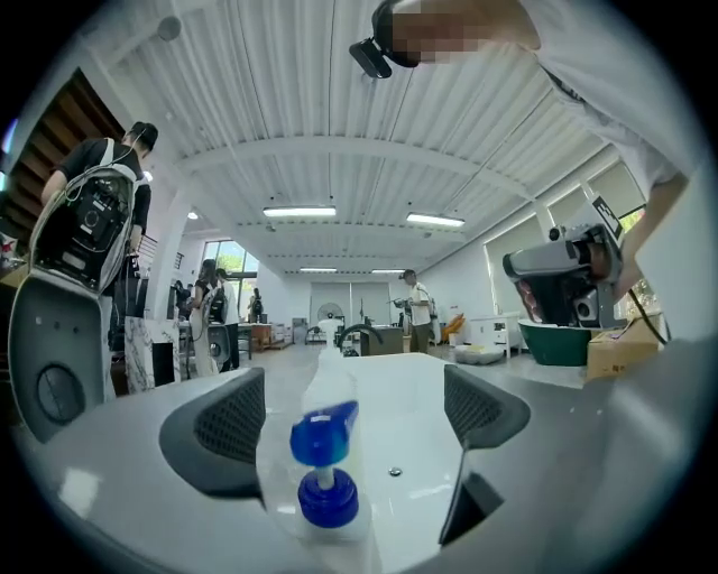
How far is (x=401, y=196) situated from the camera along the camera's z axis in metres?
2.734

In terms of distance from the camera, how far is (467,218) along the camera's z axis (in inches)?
129.32

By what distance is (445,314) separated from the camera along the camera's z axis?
5.055 metres

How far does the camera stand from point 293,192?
2482 mm

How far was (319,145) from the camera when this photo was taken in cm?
158.1

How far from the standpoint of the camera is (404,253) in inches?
206.64

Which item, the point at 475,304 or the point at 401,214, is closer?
the point at 401,214

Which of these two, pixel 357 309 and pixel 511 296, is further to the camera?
pixel 357 309

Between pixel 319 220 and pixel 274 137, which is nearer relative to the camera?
pixel 274 137

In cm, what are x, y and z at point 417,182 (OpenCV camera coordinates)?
(91.4, -165.8, 236.6)

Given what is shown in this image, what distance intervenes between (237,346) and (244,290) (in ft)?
15.907

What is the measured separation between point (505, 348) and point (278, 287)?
637.5 cm

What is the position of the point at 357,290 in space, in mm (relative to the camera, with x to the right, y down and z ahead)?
(-94, 149, 5412)

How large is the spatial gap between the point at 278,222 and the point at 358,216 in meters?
1.733

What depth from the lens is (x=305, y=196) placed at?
2.619m

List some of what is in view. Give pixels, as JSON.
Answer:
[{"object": "blue pump", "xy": [327, 438]}]

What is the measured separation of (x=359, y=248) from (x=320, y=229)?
1518 mm

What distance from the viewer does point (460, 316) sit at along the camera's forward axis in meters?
4.105
